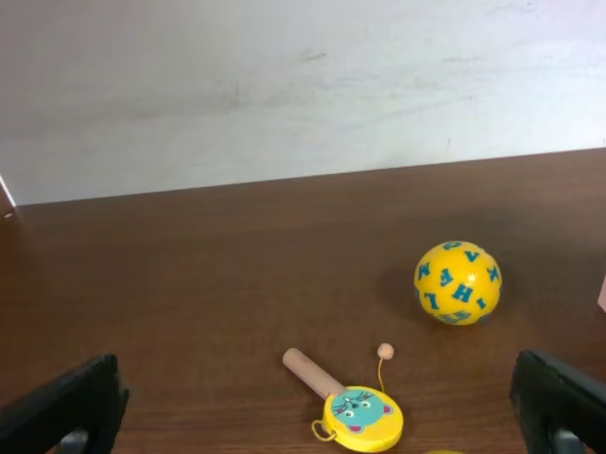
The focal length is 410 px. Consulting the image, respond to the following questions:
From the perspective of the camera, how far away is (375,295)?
371 mm

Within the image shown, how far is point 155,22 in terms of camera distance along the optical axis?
527 millimetres

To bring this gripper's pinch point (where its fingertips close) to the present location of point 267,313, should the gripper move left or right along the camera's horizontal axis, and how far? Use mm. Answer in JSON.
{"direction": "left", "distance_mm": 36}

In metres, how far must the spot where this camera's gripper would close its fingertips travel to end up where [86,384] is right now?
0.048

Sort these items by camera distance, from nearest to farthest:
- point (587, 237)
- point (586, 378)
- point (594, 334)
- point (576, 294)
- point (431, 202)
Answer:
point (586, 378), point (594, 334), point (576, 294), point (587, 237), point (431, 202)

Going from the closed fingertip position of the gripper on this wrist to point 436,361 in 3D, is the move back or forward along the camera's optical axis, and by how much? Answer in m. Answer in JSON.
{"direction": "forward", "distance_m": 0.204}

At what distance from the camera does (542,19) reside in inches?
19.50

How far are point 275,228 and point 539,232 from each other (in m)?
0.293

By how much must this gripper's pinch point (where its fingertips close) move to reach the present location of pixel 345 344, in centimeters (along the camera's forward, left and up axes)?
(23.2, -3.0, -6.1)

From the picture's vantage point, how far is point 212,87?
56.3 centimetres

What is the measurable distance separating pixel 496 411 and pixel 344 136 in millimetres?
417

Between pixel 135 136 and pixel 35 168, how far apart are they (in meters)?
0.173

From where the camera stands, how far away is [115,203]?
2.073 ft

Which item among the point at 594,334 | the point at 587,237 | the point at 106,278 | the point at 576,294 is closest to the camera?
the point at 594,334

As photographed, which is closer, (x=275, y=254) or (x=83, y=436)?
(x=83, y=436)

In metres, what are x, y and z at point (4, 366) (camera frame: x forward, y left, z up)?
(0.362, 0.257, -0.120)

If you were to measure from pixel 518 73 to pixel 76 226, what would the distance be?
2.091 ft

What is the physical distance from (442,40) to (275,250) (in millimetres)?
342

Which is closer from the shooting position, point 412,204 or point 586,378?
point 586,378

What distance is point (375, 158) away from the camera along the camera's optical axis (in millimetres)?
598

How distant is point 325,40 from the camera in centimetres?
52.5

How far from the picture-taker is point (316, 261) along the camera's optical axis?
43.1 centimetres

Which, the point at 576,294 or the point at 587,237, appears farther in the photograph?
the point at 587,237

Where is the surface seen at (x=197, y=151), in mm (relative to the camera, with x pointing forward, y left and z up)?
(609, 154, 110)

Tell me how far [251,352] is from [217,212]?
26.6cm

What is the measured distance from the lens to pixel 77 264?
0.495 metres

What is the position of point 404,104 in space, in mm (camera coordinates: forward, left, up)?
(557, -140, 169)
